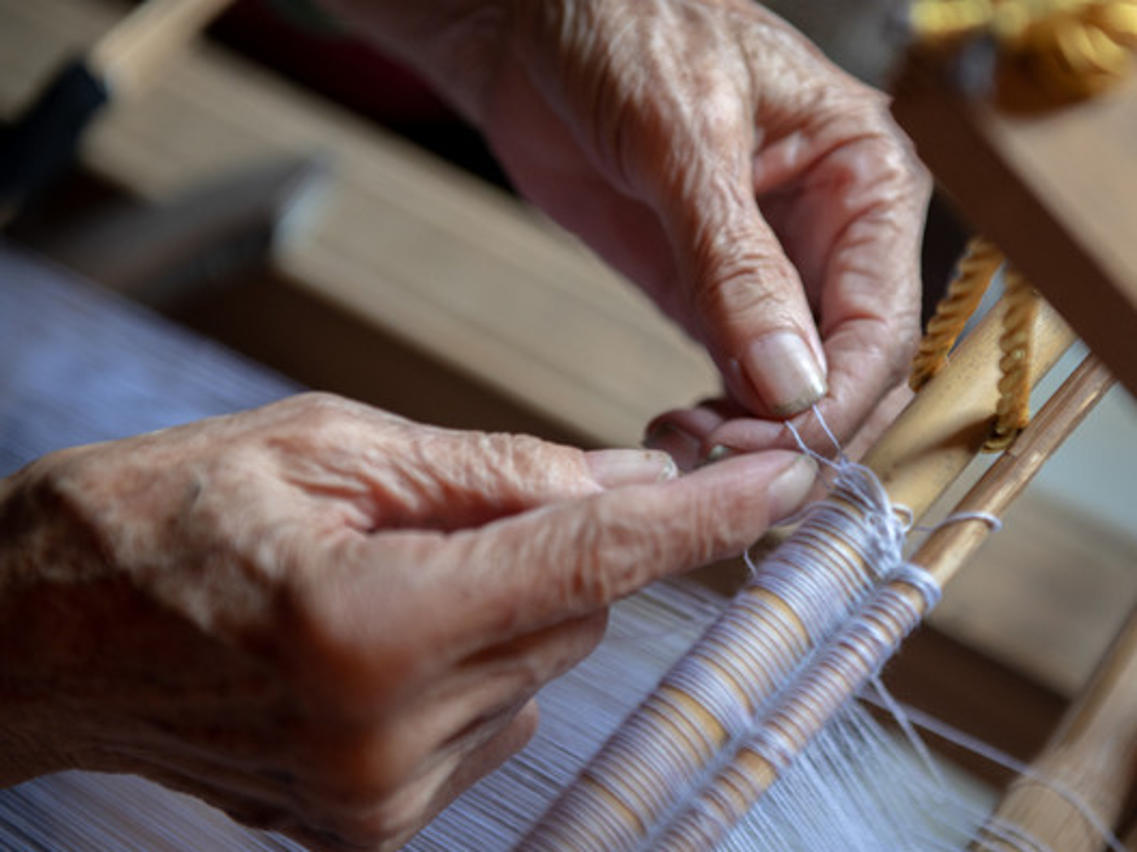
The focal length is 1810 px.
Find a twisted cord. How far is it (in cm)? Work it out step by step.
Pixel: (1015, 360)
Edges: (1002, 450), (1023, 276)
Span in pixels = √((1023 - 1002)² + (450 - 276)²) = 175 px
Real span ≈ 3.4 cm
Distance from the camera = focal length · real span / span in pixels = 1810 · 3.4 / 175 = 35.2 cm
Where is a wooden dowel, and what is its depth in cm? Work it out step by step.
Pixel: (1015, 470)
Edges: (931, 571), (1103, 364)
Span in pixels = √((1103 - 931)² + (571 - 364)²) = 269 px
Real span ≈ 5.3 cm
Distance from the camera = focal length · real span / span in pixels = 1810 · 5.3 / 269 = 35.7 cm
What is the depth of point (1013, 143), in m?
0.279
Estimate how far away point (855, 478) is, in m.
0.350
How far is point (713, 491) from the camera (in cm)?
33.9
